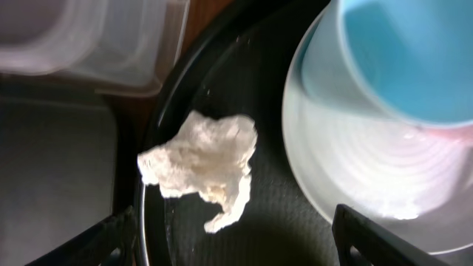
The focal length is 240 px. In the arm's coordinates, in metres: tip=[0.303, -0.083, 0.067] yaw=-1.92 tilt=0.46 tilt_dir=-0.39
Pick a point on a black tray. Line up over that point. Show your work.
Black tray: at (225, 80)
Where the gripper would land: (233, 196)
Gap right in the picture ≈ -0.006 m
Gap up in the picture ≈ 0.071 m
Picture right, in the arm's axes = (cos(yaw), sin(yaw)) = (cos(-1.92), sin(-1.92)) = (-0.342, -0.940)
Picture up, in the arm's axes = (-sin(yaw), cos(yaw)) = (0.940, -0.342)
Move = gap right · picture right + gap up · picture up = -0.006 · (-0.342, -0.940) + 0.071 · (0.940, -0.342) = (0.069, -0.019) m
Target = tip + move = (0.303, -0.083) + (0.069, -0.019) = (0.372, -0.102) m
Distance to move = √(0.069² + (-0.019)²) = 0.072 m
Lined up before the move (within 0.02 m)? 0.072 ≥ 0.02, so no
